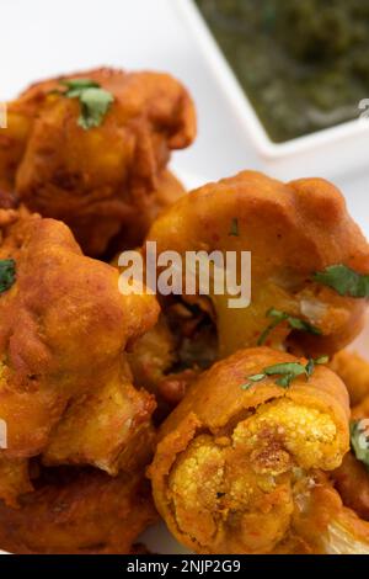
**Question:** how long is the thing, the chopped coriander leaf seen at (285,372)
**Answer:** 19 mm.

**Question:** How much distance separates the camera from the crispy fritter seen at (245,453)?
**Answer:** 268 mm.

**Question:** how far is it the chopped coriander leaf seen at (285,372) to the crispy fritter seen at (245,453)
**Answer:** 19 mm.

